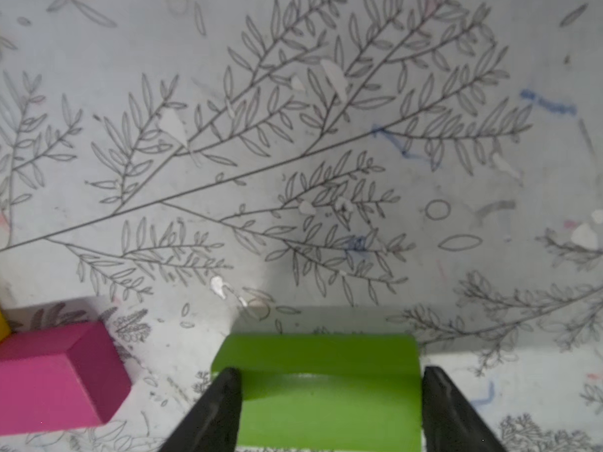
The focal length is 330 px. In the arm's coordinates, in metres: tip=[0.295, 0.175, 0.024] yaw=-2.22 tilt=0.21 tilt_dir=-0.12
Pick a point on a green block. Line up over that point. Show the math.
Green block: at (323, 408)
Spot straight below the gripper: (333, 385)
Offset right in the picture ~ -0.003 m
Offset up in the picture ~ -0.007 m
Picture right, in the arm's axes = (cos(yaw), sin(yaw)) = (cos(-2.22), sin(-2.22)) = (-0.605, -0.797)
Picture up, in the arm's axes = (-sin(yaw), cos(yaw)) = (0.797, -0.605)
Move = offset right * picture right + offset up * picture up = -0.003 * (-0.605, -0.797) + (-0.007) * (0.797, -0.605) = (-0.004, 0.007) m
New position = tip + move = (0.295, 0.175) + (-0.004, 0.007) = (0.291, 0.182) m
Length of the move = sqrt((-0.004)**2 + 0.007**2) = 0.008 m
Lined up before the move (within 0.02 m)? 0.008 < 0.02, so yes
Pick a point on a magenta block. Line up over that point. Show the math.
Magenta block: at (24, 387)
Spot straight below the gripper: (333, 385)
Offset right in the picture ~ -0.099 m
Offset up in the picture ~ -0.011 m
Picture right, in the arm's axes = (cos(yaw), sin(yaw)) = (cos(-2.22), sin(-2.22)) = (-0.605, -0.797)
Picture up, in the arm's axes = (-sin(yaw), cos(yaw)) = (0.797, -0.605)
Move = offset right * picture right + offset up * picture up = -0.099 * (-0.605, -0.797) + (-0.011) * (0.797, -0.605) = (0.051, 0.086) m
New position = tip + move = (0.295, 0.175) + (0.051, 0.086) = (0.346, 0.261) m
Length of the move = sqrt(0.051**2 + 0.086**2) = 0.100 m
Lined up before the move (within 0.02 m)? 0.100 >= 0.02, so no
